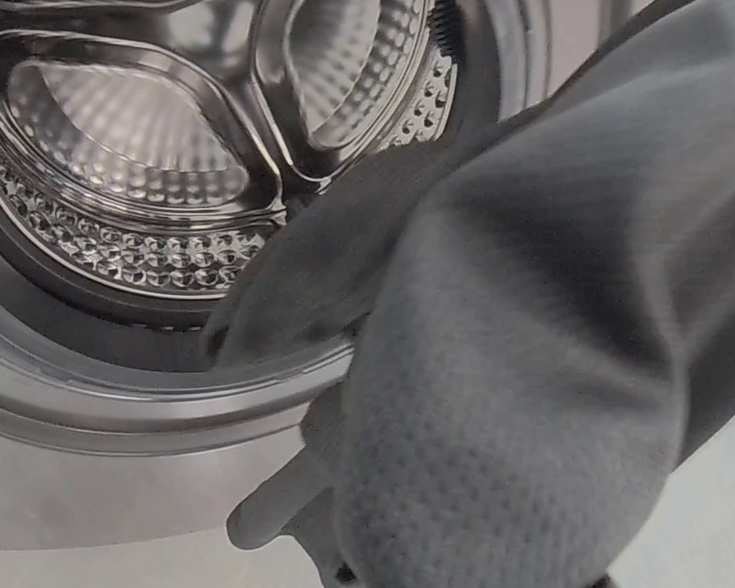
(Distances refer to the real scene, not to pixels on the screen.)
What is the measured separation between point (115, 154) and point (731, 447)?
7.025ft

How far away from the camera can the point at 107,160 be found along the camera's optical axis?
41.5 centimetres

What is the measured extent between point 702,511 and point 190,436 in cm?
134.2

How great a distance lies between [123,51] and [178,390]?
12.74 inches

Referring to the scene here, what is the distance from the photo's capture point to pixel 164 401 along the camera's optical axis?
28.0 cm

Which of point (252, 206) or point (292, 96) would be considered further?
point (252, 206)

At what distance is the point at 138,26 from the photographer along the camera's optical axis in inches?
13.52

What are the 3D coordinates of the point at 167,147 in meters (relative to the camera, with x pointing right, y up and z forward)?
(-0.229, 0.155, 0.447)

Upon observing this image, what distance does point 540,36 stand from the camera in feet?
0.601

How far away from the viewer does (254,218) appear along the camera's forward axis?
55.4cm

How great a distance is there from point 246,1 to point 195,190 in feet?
0.725

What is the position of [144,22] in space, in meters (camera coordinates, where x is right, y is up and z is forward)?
(-0.227, 0.244, 0.342)

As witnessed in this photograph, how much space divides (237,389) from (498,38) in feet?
0.906

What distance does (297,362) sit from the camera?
31.2 cm

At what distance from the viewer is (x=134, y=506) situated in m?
0.368

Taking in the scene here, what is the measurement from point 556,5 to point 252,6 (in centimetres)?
31.1

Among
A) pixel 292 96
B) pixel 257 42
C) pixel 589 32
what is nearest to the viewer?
pixel 589 32

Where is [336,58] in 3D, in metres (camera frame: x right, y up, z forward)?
(-0.047, 0.267, 0.447)

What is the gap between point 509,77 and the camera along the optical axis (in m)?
0.191

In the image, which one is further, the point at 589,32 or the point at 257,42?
the point at 257,42

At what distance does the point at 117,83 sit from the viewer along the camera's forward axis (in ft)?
1.245

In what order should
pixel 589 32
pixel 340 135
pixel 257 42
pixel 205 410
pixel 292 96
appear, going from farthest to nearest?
pixel 340 135 → pixel 292 96 → pixel 257 42 → pixel 205 410 → pixel 589 32

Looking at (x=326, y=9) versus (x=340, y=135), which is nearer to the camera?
(x=326, y=9)
